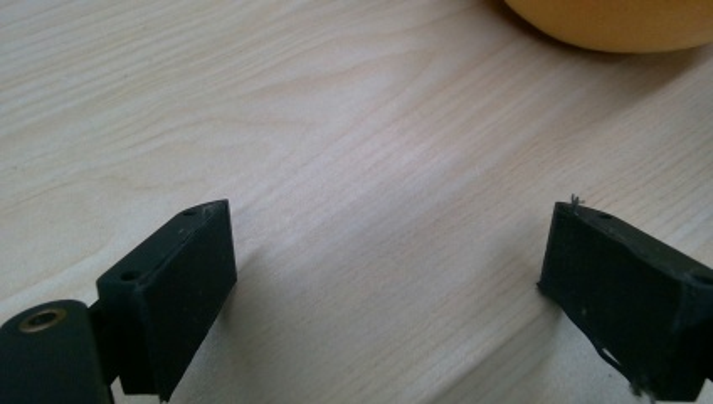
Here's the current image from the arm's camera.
Query: Depth of point column 680, row 113 from the viewer? Round it.
Result: About 5 inches
Query: Depth of point column 540, row 76 from the viewer? Round it.
Result: About 5 inches
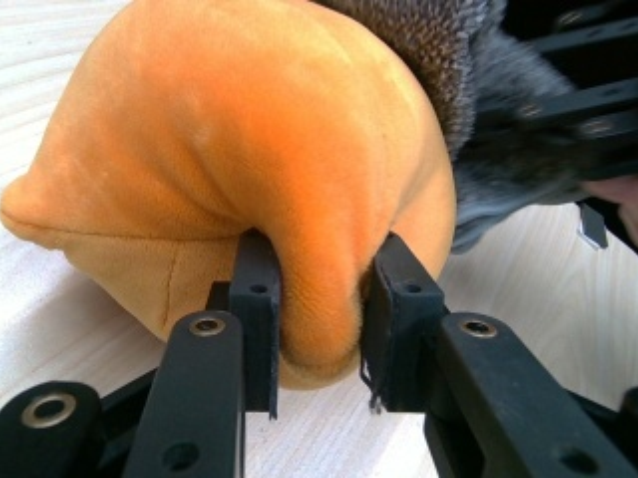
Query: Depth of point column 114, row 154 from the viewer? Round it.
Result: About 3 inches
Query: Depth of point column 20, row 363 from the viewer? Round it.
Result: About 5 inches
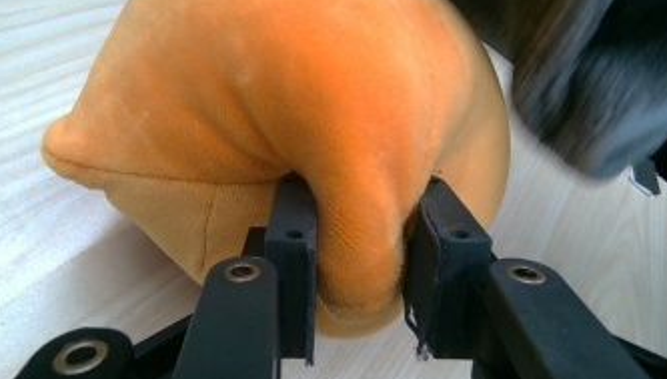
Query: Depth of point column 659, row 303 from the viewer? Round it.
Result: About 10 inches
Query: Depth of point column 213, row 285 from the viewer? Round it.
Result: About 3 inches
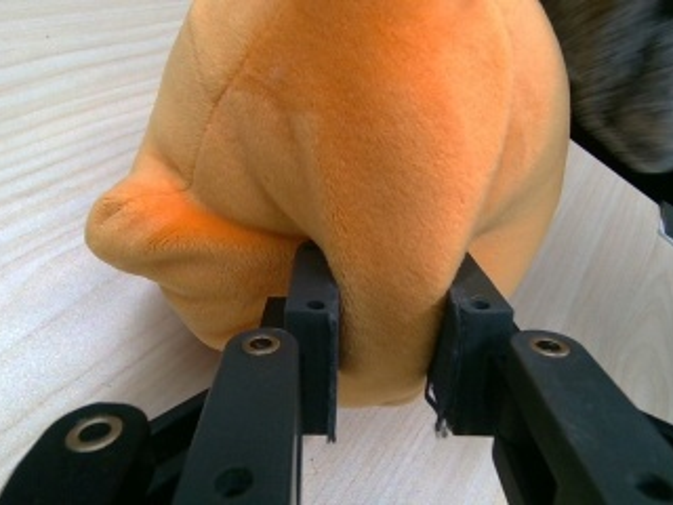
Query: Depth of point column 451, row 224 from the viewer? Round it.
Result: About 3 inches
Query: Depth of point column 579, row 36 from the viewer? Round it.
Result: About 6 inches
